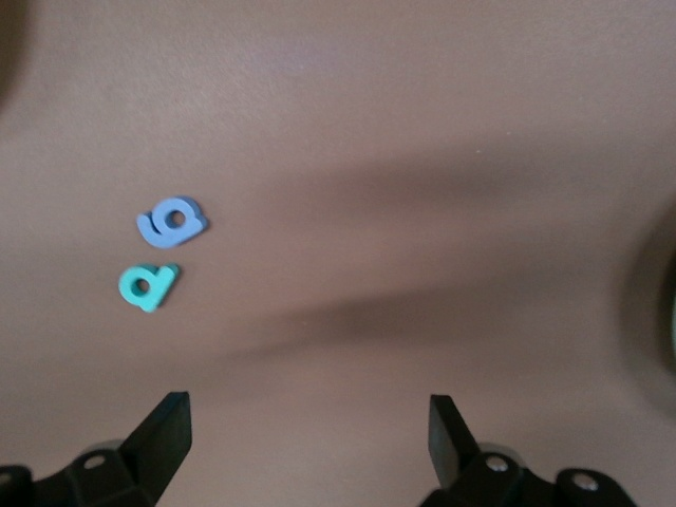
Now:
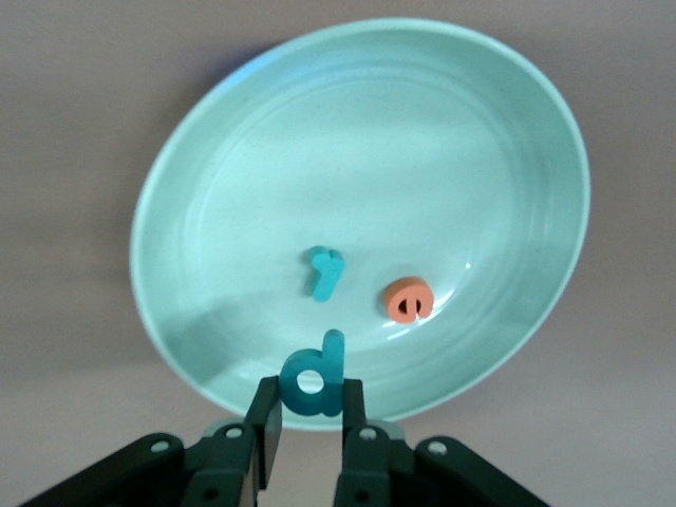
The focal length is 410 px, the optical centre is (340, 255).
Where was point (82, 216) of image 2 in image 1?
[611, 262]
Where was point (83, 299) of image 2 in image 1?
[590, 326]
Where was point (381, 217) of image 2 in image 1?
out of view
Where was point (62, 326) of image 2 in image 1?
[568, 350]
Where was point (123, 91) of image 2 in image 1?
[663, 175]
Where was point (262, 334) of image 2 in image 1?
out of view
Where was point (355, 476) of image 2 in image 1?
on the gripper
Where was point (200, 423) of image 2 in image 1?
[639, 444]
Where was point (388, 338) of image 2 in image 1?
out of view
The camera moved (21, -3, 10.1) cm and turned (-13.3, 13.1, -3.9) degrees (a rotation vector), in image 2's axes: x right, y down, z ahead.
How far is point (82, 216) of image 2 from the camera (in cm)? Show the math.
In image 1: (611, 262)
Lens distortion: small
With the camera's turn undone = (611, 262) rotated by (13.3, -13.1, 3.9) degrees = (497, 184)
Shift in x = 497 − 82 = 415 px
Pixels from centre = 497 − 340 = 157 px
Depth = (focal length × move right − pixels from centre × move ahead) ÷ shift = (410 × 21 − 157 × 10.1) ÷ 415 = (8610 − 1585.7) ÷ 415 = 7024.3 ÷ 415 = 16.9 cm
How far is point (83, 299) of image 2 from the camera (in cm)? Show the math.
In image 1: (590, 326)
Lens distortion: small
With the camera's turn undone = (590, 326) rotated by (13.3, -13.1, 3.9) degrees = (471, 239)
Shift in x = 471 − 83 = 388 px
Pixels from centre = 471 − 340 = 131 px
Depth = (focal length × move right − pixels from centre × move ahead) ÷ shift = (410 × 21 − 131 × 10.1) ÷ 388 = (8610 − 1323.1) ÷ 388 = 7286.9 ÷ 388 = 18.8 cm
